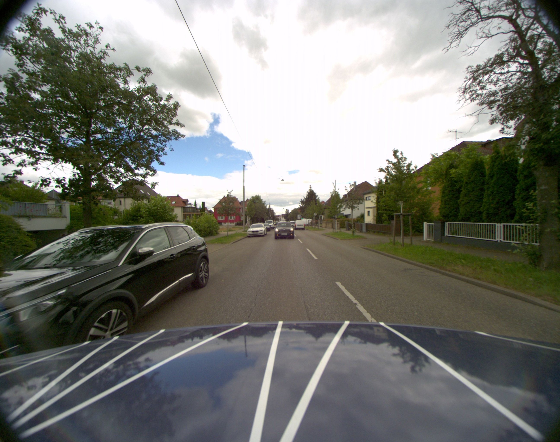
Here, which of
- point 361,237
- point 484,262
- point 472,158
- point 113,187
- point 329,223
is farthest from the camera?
point 329,223

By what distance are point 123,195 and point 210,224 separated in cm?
1671

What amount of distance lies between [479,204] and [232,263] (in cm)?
1168

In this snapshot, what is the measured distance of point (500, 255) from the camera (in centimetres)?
786

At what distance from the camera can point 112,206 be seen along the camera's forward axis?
17.1 ft

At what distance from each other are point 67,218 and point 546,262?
77.2 ft

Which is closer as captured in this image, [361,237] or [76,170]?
[76,170]

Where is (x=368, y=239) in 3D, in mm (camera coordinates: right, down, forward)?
(6997, 1318, 15801)

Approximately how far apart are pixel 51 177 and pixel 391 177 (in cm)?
1292

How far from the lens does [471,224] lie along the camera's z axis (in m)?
9.60

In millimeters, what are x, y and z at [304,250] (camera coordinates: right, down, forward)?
(1328, 1542, 11007)

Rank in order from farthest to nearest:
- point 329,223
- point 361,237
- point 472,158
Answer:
point 329,223 → point 361,237 → point 472,158

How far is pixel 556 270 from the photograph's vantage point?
4489 millimetres

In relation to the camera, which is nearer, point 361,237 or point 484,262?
point 484,262

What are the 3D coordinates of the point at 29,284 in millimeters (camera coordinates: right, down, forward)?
(-2956, 722, 2312)

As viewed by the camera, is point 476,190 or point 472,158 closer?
point 476,190

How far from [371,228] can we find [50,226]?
25.7 metres

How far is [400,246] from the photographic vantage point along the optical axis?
10732mm

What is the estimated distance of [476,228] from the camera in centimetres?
936

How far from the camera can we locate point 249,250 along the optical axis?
11.9m

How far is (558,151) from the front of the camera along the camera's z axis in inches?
166

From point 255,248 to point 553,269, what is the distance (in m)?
11.6

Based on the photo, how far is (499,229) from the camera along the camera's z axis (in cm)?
828
